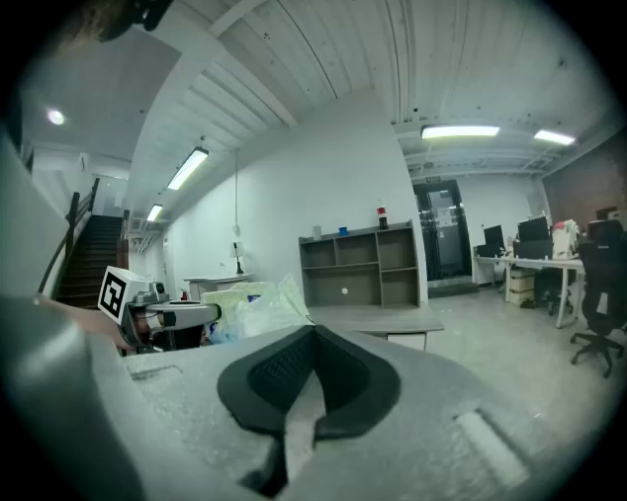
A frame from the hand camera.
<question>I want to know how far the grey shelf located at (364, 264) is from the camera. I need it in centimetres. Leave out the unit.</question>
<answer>104.4</answer>
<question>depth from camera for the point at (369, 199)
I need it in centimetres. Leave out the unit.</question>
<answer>113.7</answer>
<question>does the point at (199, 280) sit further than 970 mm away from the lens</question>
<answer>yes</answer>
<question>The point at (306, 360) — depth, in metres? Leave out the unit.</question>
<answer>0.091</answer>
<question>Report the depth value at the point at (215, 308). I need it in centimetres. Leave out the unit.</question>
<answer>17.6</answer>
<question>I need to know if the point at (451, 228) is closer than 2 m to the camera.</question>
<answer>no</answer>
